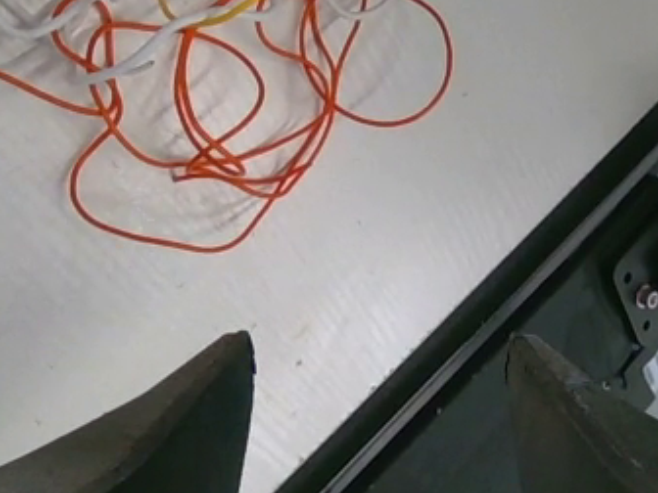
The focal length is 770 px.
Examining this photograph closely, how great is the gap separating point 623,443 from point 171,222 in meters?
0.212

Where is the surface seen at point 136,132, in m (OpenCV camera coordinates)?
(-0.064, -0.038, 0.262)

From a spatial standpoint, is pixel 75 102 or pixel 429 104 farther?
pixel 429 104

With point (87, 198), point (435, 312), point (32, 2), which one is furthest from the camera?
point (435, 312)

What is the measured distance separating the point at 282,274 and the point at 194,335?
1.63 inches

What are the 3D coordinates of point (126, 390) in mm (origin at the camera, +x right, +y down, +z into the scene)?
(-73, 53, 285)

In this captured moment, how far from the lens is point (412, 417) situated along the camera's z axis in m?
0.366

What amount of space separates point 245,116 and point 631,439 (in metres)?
0.214

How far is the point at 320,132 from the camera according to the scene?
0.972ft

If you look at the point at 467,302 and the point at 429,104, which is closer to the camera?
the point at 429,104

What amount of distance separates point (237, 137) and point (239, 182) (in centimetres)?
1.6

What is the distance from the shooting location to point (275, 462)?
1.078 ft

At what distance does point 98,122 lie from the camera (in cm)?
25.5

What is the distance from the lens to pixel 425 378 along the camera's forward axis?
36.4cm

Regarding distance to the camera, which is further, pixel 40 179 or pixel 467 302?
pixel 467 302

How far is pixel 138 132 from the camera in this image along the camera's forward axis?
262mm

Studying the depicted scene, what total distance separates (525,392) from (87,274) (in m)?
0.181

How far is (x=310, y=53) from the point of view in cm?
28.7

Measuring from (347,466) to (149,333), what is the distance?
0.403 ft

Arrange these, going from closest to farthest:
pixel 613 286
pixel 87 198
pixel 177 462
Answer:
pixel 177 462 → pixel 87 198 → pixel 613 286

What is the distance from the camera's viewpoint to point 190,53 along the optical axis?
26.4 centimetres

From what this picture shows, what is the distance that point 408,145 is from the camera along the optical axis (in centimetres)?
32.2

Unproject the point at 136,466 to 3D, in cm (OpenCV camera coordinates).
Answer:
(-2.1, 2.4, 8.5)
